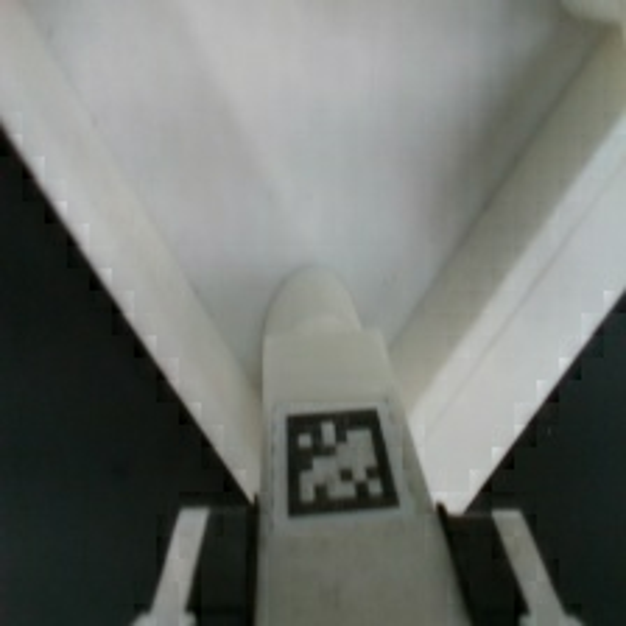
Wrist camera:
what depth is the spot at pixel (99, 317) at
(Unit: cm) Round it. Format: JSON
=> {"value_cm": 14}
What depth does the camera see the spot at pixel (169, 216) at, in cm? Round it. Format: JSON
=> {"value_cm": 14}
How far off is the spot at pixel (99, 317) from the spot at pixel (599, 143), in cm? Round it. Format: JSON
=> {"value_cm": 15}
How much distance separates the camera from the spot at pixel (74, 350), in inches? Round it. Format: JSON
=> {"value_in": 6}
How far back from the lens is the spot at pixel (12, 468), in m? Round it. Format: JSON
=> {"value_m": 0.15}
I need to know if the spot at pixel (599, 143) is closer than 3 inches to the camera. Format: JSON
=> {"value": false}
